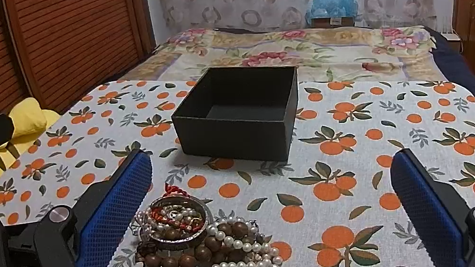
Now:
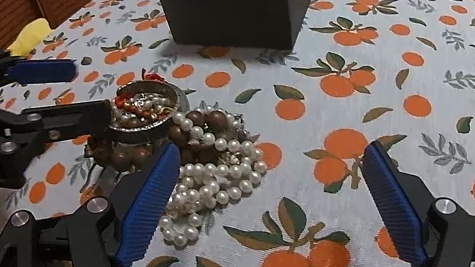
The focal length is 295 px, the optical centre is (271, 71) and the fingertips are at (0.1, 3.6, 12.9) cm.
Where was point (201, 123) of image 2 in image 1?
[230, 233]
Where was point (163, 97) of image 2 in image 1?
[189, 209]
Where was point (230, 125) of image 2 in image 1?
[250, 231]
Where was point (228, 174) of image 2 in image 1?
out of view
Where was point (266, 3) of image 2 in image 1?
[265, 127]
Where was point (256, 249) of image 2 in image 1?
out of view
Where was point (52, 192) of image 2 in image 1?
out of view
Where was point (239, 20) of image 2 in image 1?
[243, 140]
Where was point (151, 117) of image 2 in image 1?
[186, 229]
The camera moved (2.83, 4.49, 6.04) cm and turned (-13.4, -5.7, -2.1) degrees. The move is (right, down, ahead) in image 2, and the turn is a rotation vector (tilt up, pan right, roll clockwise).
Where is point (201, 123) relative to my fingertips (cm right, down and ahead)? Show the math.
In image 1: (230, 233)
Lens distortion: too large to triangulate
Estimated depth: about 17.8 cm
Right of the camera: about -4.4 cm
Down from the camera: about 3.2 cm
Offset = (right, down, depth) - fingertips = (-4.4, 3.2, 17.8) - (0.1, 3.6, 12.9) = (-4.5, -0.4, 4.9) cm
Between the fingers? no
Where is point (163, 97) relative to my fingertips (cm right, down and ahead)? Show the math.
In image 1: (189, 209)
Lens distortion: too large to triangulate
Estimated depth: about 21.0 cm
Right of the camera: about -8.1 cm
Down from the camera: about 1.9 cm
Offset = (right, down, depth) - fingertips = (-8.1, 1.9, 21.0) - (0.1, 3.6, 12.9) = (-8.2, -1.7, 8.1) cm
Between the fingers? no
